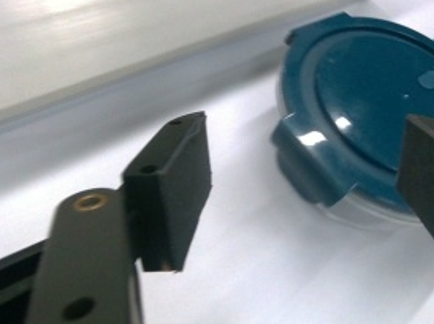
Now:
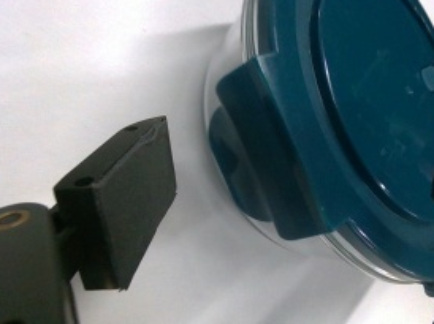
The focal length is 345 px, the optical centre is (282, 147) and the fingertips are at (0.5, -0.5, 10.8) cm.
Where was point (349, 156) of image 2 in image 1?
[359, 154]
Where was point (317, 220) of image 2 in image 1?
[338, 190]
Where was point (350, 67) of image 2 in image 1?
[347, 99]
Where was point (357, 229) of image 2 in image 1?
[378, 197]
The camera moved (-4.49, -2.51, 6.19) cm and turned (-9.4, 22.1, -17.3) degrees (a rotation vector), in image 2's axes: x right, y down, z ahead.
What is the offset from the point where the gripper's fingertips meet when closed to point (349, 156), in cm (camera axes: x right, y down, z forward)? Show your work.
Match in image 1: (359, 154)
Lens distortion: small
With the camera's turn undone = (359, 154) rotated by (9.4, -22.1, 17.3) degrees = (229, 100)
Disparity in x = 229 - 349 = -120 px
Pixels from centre = 229 - 282 = -53 px
Depth = (focal length * move right - pixels from centre * move ahead) / disparity = (345 * (-4.49) - (-53) * 6.19) / (-120) = (-1549.05 - (-328.07)) / (-120) = -1220.98 / (-120) = 10.2 cm
Right of the camera = (x - centre x) * depth / focal length = (349 - 282) * 10.2 / 345 = 2.0 cm
Down from the camera = (y - centre y) * depth / focal length = (156 - 147) * 10.2 / 345 = 0.3 cm
Offset = (right, down, depth) - fingertips = (2.0, 0.3, 10.2) - (0.5, -0.5, 10.8) = (1.5, 0.8, -0.6) cm
Would closing now pinch that exact spot? yes
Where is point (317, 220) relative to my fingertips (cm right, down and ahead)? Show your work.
Match in image 1: (338, 190)
Lens distortion: small
With the camera's turn undone = (338, 190) rotated by (9.4, -22.1, 17.3) degrees = (198, 128)
Disparity in x = 198 - 317 = -119 px
Pixels from centre = 198 - 282 = -84 px
Depth = (focal length * move right - pixels from centre * move ahead) / disparity = (345 * (-4.49) - (-84) * 6.19) / (-119) = (-1549.05 - (-519.96)) / (-119) = -1029.09 / (-119) = 8.6 cm
Right of the camera = (x - centre x) * depth / focal length = (317 - 282) * 8.6 / 345 = 0.9 cm
Down from the camera = (y - centre y) * depth / focal length = (220 - 147) * 8.6 / 345 = 1.8 cm
Offset = (right, down, depth) - fingertips = (0.9, 1.8, 8.6) - (0.5, -0.5, 10.8) = (0.4, 2.3, -2.2) cm
Would closing now pinch that exact spot? maybe
